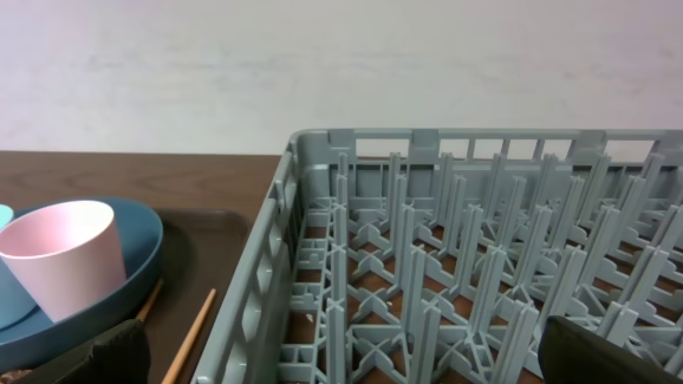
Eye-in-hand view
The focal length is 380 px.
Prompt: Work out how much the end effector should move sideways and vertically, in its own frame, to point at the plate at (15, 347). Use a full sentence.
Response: Aligning the claw with the plate at (15, 347) in the end effector's frame takes 0.216 meters to the left and 0.114 meters down.

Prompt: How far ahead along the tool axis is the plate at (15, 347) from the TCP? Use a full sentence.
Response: In the gripper's forward direction, the gap from the tips to the plate measures 0.116 meters.

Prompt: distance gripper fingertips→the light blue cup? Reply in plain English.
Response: Distance from the fingertips to the light blue cup: 0.332 meters.

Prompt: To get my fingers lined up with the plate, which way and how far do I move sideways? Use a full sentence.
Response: To be in line with the plate, the fingertips should slide 0.216 meters to the left.

